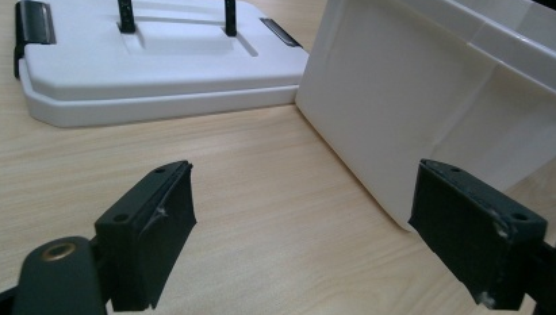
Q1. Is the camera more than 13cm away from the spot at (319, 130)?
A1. Yep.

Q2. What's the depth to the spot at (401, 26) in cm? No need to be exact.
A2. 19

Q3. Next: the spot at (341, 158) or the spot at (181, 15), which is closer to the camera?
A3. spot at (341, 158)

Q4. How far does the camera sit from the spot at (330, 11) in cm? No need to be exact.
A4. 23

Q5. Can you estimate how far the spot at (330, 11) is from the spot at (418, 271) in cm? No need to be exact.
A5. 20

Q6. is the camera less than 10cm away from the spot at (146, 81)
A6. Nope.

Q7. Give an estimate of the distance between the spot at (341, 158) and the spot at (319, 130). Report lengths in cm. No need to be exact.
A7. 3

